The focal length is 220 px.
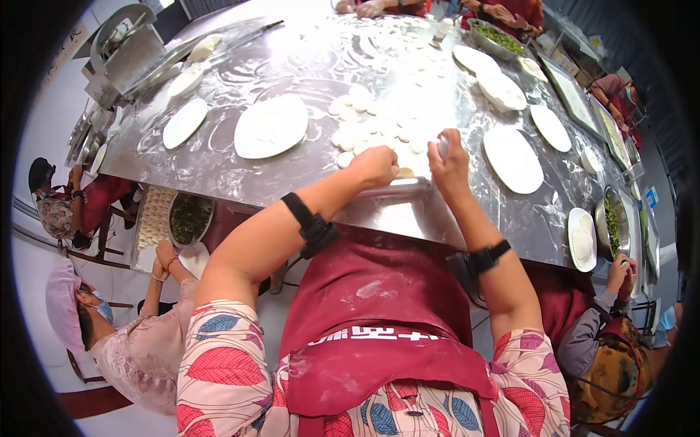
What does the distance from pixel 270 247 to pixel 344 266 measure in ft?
0.678

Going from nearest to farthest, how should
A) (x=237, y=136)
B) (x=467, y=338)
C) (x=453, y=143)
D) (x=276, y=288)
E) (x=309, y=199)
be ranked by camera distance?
(x=309, y=199) → (x=453, y=143) → (x=467, y=338) → (x=237, y=136) → (x=276, y=288)

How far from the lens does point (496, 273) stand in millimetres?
285

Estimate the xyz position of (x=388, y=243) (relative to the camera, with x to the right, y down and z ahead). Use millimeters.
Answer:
(72, 37, 454)

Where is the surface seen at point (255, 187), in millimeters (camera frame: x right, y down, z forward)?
(-208, -79, 435)

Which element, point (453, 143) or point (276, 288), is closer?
point (453, 143)

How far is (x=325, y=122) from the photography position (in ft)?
1.537

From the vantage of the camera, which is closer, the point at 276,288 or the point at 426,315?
the point at 426,315

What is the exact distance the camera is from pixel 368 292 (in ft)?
1.223

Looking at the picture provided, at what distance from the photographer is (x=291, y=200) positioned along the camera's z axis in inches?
10.97

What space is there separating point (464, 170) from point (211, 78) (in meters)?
0.816

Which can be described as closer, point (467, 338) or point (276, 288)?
point (467, 338)

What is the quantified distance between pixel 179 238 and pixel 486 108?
1.107 meters

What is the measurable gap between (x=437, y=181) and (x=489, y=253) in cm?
14.5

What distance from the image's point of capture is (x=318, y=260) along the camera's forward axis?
450mm

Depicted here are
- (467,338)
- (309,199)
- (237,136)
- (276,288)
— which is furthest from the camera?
(276,288)

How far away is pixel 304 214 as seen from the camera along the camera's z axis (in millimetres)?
276

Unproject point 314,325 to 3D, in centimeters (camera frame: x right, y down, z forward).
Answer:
(-6.8, 17.4, 35.6)

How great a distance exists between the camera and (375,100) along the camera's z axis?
0.479 metres

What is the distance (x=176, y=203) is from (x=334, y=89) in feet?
2.428

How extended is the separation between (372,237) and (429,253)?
132 millimetres

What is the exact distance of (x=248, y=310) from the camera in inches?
8.00

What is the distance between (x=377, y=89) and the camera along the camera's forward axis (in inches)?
19.25
